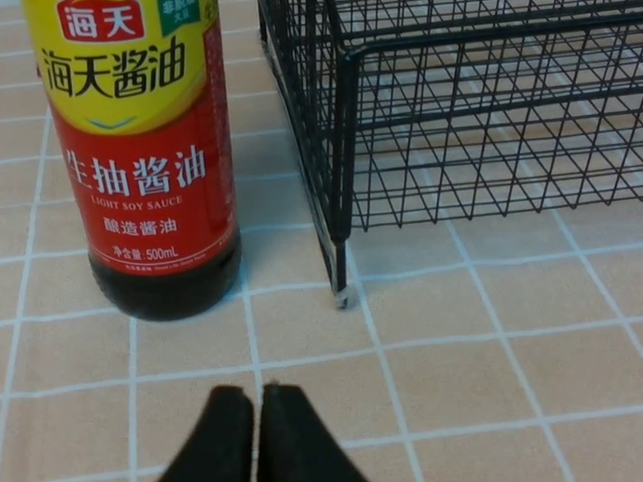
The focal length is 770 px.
### Check: the red-label bottle at pixel x=134, y=130 nearer than 0.11 m to camera?
nope

### Depth reading at the spot at x=320, y=109?
0.309 m

### Tell me the distance from the viewpoint to the spot at x=132, y=248.
0.295 m

### Tell me how far into the scene the spot at x=621, y=111 sits, measured from the camera.
0.417 m

### How far does the spot at x=93, y=241 lie from the point of view of this shot?
0.305 m

### What is the depth value of the spot at x=249, y=38?
0.508 m

### Range to the spot at x=89, y=223?
0.298 m

